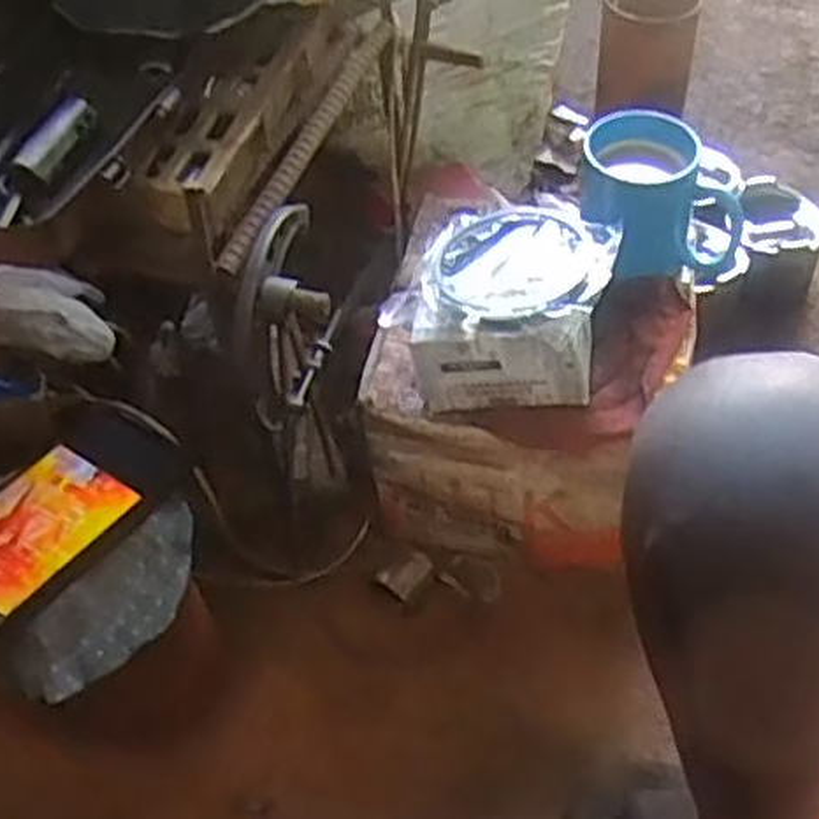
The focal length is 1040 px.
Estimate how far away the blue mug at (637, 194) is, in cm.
75.1
